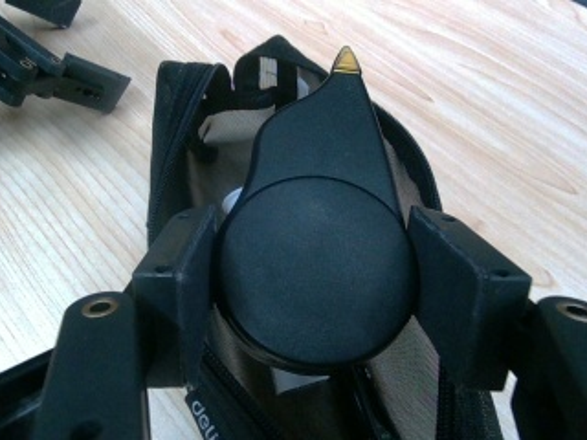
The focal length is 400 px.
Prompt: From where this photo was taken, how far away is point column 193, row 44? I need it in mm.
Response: 272 mm

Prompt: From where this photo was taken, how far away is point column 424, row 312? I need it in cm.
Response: 9.3 cm

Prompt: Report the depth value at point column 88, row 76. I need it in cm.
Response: 20.4 cm

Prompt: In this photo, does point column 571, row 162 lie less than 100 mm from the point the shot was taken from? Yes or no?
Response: no

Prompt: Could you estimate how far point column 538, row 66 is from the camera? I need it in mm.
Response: 292 mm

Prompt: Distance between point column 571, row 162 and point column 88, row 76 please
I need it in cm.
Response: 28.0 cm

